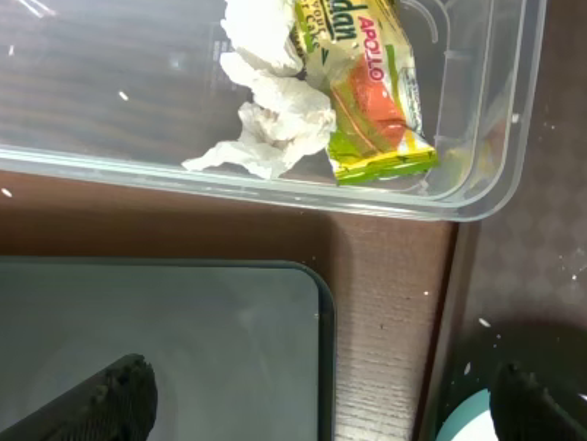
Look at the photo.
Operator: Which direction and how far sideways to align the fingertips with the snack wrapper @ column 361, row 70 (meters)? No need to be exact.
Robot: For the snack wrapper @ column 361, row 70: 0.02 meters to the right.
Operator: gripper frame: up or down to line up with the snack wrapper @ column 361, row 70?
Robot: For pointing at the snack wrapper @ column 361, row 70, the required vertical shift in gripper coordinates is up.
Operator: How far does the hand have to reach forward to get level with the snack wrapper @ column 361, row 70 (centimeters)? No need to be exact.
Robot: 18 centimeters along the approach axis.
